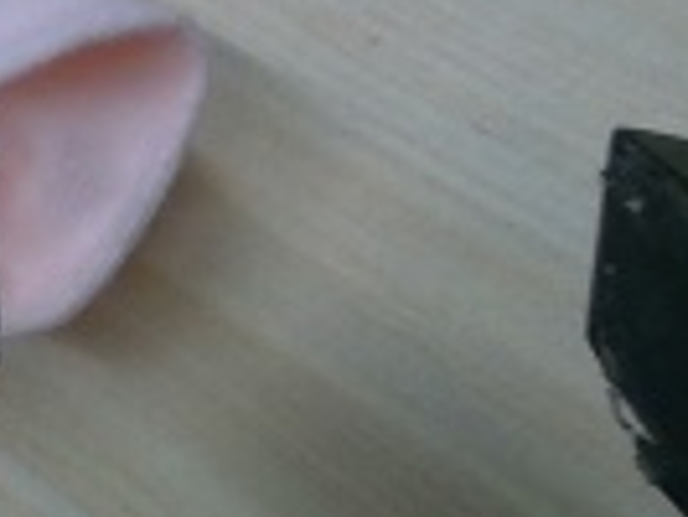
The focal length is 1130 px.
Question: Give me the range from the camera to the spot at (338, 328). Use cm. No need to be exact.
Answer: 14 cm.

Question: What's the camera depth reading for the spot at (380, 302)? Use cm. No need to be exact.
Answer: 14 cm.

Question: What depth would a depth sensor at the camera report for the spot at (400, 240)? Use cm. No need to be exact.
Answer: 14 cm.

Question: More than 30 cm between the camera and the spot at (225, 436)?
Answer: No.

